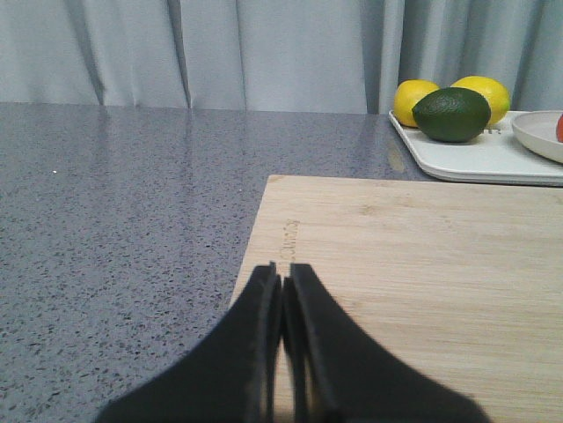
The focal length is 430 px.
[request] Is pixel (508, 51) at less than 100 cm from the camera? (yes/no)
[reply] Yes.
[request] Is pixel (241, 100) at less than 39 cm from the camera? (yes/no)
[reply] No.
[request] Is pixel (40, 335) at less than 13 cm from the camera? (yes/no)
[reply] No.
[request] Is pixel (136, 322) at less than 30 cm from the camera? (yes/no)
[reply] Yes.
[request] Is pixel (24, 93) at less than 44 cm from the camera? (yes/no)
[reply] No.
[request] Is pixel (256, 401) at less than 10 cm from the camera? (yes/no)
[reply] Yes.
